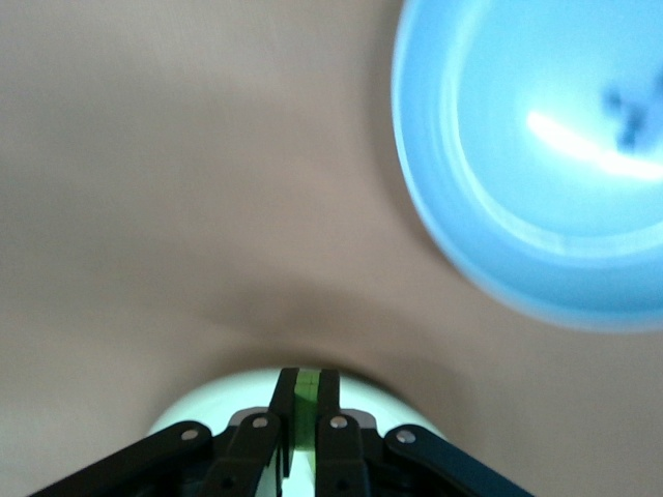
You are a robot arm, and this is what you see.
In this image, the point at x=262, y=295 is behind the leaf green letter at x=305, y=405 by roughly 80 millimetres.
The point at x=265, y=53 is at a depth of 183 millimetres.
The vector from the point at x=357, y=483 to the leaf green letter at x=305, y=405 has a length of 50 millimetres.
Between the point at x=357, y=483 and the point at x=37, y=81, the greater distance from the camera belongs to the point at x=37, y=81.
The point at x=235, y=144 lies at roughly 195 millimetres from the camera.
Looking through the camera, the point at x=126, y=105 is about 195 millimetres away.
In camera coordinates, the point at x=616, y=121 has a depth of 170 millimetres.
